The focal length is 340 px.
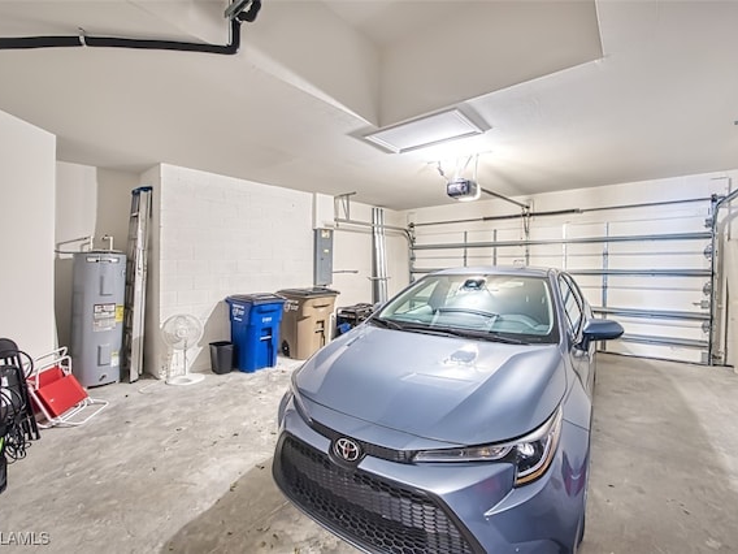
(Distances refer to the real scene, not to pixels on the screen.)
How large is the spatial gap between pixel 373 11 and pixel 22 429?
13.0 ft

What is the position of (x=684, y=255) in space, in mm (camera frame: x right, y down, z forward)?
(4493, -303, 4720)

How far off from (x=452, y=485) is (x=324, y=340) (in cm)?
422

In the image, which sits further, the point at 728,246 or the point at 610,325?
the point at 728,246

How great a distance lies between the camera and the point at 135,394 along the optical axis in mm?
3590

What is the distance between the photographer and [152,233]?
4.13 metres

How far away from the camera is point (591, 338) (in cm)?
208

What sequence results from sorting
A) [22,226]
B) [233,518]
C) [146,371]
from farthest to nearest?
1. [146,371]
2. [22,226]
3. [233,518]

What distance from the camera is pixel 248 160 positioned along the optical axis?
391 cm

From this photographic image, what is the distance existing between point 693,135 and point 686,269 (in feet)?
7.78

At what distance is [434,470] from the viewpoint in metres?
1.15

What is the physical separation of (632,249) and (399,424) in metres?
5.55

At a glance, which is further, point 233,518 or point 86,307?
point 86,307

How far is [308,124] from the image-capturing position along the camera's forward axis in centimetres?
284

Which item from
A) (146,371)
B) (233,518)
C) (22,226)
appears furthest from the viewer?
(146,371)

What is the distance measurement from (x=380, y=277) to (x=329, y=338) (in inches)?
79.2

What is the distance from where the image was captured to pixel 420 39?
2527mm

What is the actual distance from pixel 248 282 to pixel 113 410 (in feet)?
7.09

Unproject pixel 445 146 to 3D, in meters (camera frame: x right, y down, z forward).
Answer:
(0.76, -1.30, 3.36)

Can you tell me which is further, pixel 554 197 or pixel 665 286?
pixel 554 197

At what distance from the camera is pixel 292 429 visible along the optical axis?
1.50 m

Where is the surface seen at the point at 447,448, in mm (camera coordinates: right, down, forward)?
(274, 595, 1168)

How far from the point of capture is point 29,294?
3015 mm
